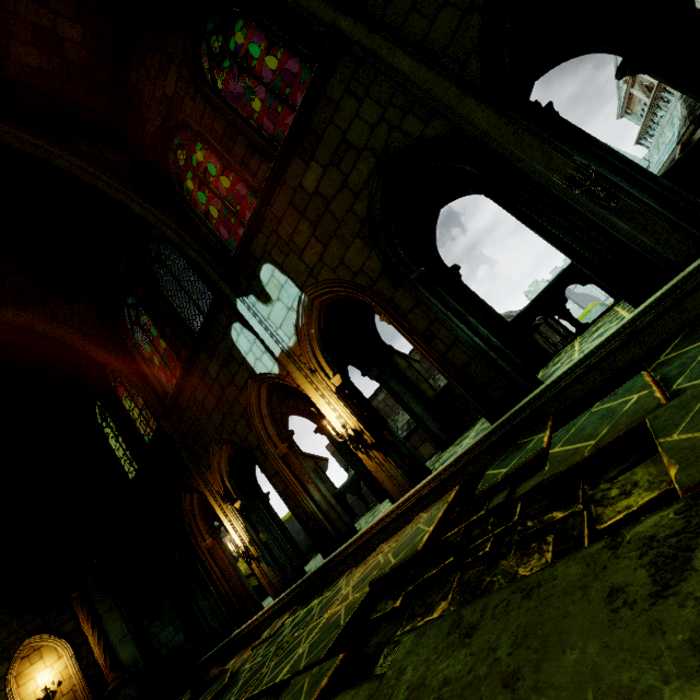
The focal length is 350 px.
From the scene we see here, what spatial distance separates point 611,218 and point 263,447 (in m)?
8.86

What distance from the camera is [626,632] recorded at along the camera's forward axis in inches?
42.6

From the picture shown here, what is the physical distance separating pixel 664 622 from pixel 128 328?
50.4 feet

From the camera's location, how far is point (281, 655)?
5.41 m

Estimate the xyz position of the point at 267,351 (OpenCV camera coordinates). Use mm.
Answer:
(-2088, 41, 8852)

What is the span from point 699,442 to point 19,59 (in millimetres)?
14366

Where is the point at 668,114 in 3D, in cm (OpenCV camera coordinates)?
(1664, -1230, 1827)

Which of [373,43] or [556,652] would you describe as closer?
[556,652]

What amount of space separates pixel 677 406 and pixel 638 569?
1633 mm

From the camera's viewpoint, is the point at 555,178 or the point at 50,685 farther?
the point at 50,685

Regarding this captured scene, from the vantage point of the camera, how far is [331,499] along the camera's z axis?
944 cm

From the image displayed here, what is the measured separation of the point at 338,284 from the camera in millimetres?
7484

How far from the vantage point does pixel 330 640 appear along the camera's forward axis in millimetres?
4172

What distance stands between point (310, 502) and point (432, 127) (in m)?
8.61

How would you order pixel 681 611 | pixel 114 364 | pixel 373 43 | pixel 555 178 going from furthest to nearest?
1. pixel 114 364
2. pixel 373 43
3. pixel 555 178
4. pixel 681 611

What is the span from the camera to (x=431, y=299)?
20.9ft

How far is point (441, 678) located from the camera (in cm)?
159

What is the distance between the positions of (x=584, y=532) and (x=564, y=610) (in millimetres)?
1360

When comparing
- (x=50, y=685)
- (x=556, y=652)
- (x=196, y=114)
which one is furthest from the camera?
(x=50, y=685)

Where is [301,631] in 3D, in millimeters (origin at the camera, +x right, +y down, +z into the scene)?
(-802, 4643, 5770)

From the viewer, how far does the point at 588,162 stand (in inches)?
188

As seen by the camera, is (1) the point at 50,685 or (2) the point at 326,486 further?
(1) the point at 50,685

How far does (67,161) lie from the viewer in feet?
29.9
